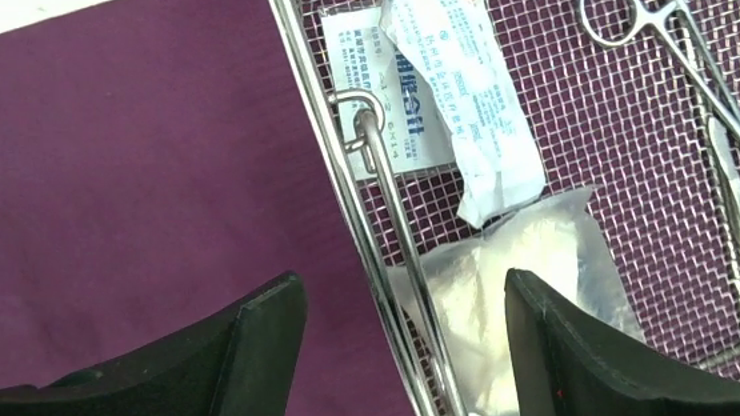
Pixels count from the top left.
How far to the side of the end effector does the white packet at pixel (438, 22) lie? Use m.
0.012 m to the right, approximately.
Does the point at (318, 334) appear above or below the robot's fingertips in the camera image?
In the camera image, the point at (318, 334) is below the robot's fingertips.
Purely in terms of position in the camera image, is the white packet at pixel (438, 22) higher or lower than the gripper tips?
In the camera image, the white packet at pixel (438, 22) appears higher than the gripper tips.
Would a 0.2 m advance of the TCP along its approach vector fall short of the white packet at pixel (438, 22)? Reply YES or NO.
NO
